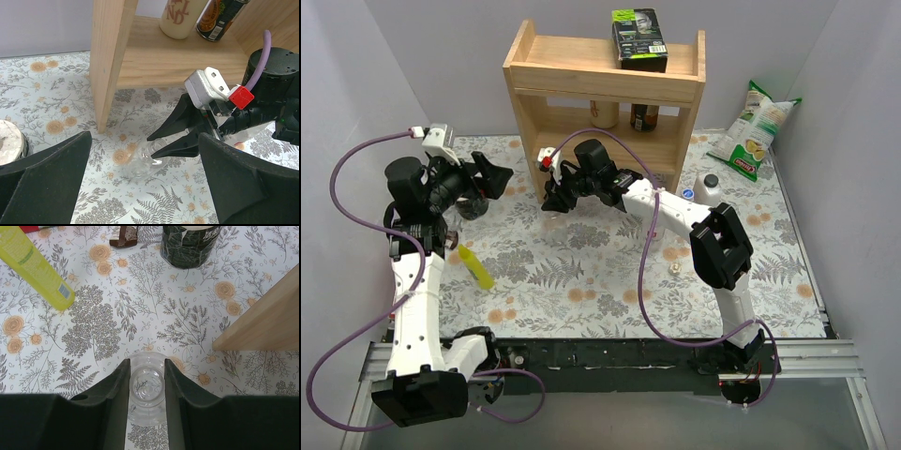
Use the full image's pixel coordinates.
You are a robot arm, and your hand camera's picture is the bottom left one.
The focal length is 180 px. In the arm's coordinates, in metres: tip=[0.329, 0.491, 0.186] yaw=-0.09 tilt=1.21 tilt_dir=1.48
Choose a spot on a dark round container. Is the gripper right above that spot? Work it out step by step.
Dark round container: pixel (189, 242)
Where the gripper would land: (150, 384)
Offset right in the image ≈ 0.066 m
Offset up in the image ≈ 0.218 m
Image right, in the arm's axes = (cos(yaw), sin(yaw)) = (cos(-0.09), sin(-0.09)) = (0.996, -0.090)
Image up, in the arm's axes = (-sin(yaw), cos(yaw)) = (0.090, 0.996)
Move = offset right × image right + offset up × image up = 0.066 × (0.996, -0.090) + 0.218 × (0.090, 0.996) = (0.085, 0.211) m
Target = tip + move = (0.329, 0.491) + (0.085, 0.211) = (0.414, 0.702) m
Length of the move = √(0.085² + 0.211²) = 0.227 m
Lined up (within 0.02 m)? 0.227 ≥ 0.02, so no
